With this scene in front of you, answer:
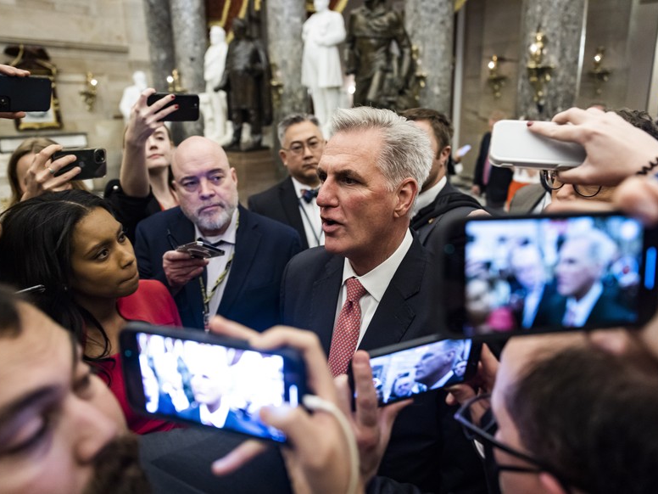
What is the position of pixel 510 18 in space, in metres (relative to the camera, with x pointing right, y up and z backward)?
(4.14, 5.20, -10.34)

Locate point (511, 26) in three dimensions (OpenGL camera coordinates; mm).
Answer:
(4169, 5018, -10362)

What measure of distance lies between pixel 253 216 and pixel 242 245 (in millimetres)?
227

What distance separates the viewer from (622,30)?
938cm

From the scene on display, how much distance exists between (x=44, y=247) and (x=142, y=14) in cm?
1038

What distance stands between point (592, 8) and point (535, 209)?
8886mm

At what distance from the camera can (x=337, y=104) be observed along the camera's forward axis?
8500mm

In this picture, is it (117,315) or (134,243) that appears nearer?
(117,315)

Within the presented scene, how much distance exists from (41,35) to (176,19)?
2.58 metres

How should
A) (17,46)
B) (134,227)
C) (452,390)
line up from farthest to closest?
(17,46)
(134,227)
(452,390)

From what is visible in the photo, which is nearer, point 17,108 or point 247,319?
point 17,108

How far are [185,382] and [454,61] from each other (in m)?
12.5

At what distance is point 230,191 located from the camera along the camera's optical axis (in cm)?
262

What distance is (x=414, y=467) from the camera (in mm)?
1372

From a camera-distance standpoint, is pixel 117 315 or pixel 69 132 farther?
pixel 69 132

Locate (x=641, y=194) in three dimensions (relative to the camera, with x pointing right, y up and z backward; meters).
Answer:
(0.38, 0.06, -0.54)

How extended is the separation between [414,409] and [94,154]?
6.41 feet

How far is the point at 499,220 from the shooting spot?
2.07ft

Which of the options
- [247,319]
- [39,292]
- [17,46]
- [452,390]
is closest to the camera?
[452,390]

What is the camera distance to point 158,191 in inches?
147

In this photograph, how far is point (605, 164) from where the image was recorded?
88cm

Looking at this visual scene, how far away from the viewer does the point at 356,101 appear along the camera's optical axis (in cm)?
779

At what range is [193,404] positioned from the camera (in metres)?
0.73
